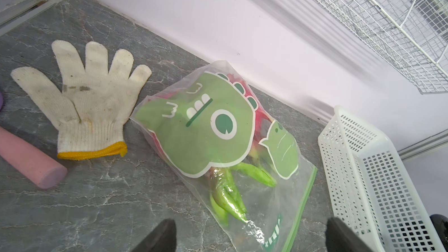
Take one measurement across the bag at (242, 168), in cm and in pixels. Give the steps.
True span ≈ 31.6 cm
Endpoints: (178, 81), (294, 238)
Span in the image = √((294 − 178)² + (238 − 81)²) = 195 px
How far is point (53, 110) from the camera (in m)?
0.257
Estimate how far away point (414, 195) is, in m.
0.500
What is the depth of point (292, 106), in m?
0.618
